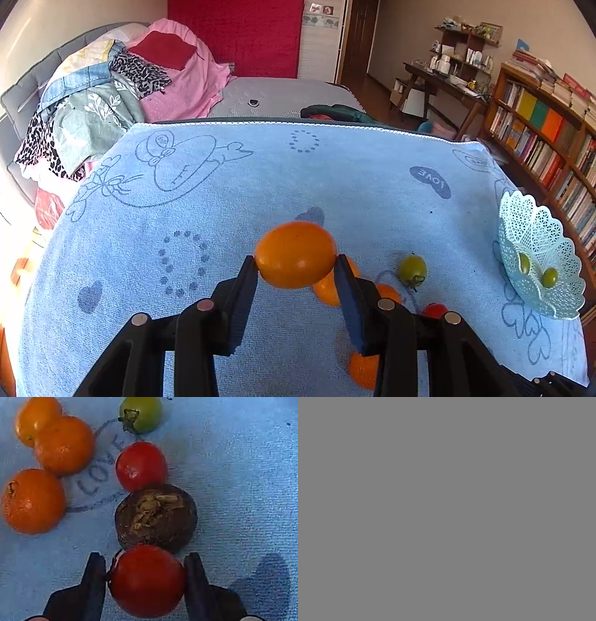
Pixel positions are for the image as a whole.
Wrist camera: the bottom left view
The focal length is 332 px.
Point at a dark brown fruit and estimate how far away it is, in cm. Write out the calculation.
Pixel: (155, 517)
Edge pixels: (114, 513), (197, 521)
Apparent size = √((197 − 114)² + (521 − 513)²) = 83 px
Actual size ≈ 4.1 cm
Distance from the camera = focal length × actual size / apparent size = 332 × 4.1 / 83 = 16.4 cm
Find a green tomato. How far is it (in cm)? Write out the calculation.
Pixel: (141, 410)
Edge pixels: (122, 402), (160, 421)
Apparent size = √((160 − 122)² + (421 − 402)²) = 42 px
Actual size ≈ 2.8 cm
Distance from the camera = focal length × actual size / apparent size = 332 × 2.8 / 42 = 22.1 cm
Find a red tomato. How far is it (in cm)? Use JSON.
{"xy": [147, 581], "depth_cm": 10.7}
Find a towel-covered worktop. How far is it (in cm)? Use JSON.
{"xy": [280, 461], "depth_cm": 18.2}
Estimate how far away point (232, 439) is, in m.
0.202
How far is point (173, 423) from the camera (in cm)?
22.3
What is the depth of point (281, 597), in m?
0.135
